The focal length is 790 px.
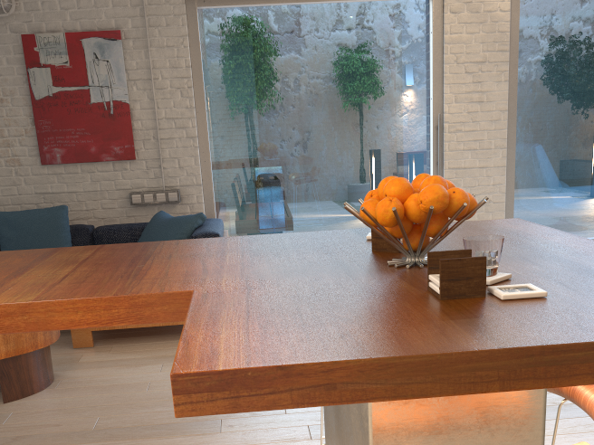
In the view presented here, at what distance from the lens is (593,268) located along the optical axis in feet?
6.08

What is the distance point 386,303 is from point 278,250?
2.85 ft

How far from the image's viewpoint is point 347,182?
6.91m

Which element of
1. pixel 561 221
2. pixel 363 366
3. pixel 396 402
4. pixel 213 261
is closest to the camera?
pixel 363 366

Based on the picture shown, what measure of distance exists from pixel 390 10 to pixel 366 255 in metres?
4.91

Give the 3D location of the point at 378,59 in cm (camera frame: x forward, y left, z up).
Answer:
(683, -66, 128)

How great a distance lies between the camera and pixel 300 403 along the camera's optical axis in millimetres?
1201

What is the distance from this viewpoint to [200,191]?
6730 millimetres

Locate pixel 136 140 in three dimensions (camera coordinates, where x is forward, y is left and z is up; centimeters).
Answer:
(665, 128, 63)

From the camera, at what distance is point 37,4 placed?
21.3ft

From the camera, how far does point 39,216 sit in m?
6.10

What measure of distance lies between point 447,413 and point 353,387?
0.45 m

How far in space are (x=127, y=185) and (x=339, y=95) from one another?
1.88 metres

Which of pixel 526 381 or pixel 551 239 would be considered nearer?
pixel 526 381

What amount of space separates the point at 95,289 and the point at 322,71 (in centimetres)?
510

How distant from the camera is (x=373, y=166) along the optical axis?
22.7 ft

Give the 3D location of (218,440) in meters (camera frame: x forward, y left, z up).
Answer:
(3.33, 0.34, -0.93)

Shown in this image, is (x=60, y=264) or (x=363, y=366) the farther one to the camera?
(x=60, y=264)

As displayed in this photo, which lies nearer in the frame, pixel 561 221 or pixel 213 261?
pixel 213 261

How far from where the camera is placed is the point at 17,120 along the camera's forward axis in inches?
259

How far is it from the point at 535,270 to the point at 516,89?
5.30m

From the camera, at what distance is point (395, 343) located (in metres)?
1.29

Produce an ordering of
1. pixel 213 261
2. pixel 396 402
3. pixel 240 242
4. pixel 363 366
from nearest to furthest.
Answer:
pixel 363 366 → pixel 396 402 → pixel 213 261 → pixel 240 242
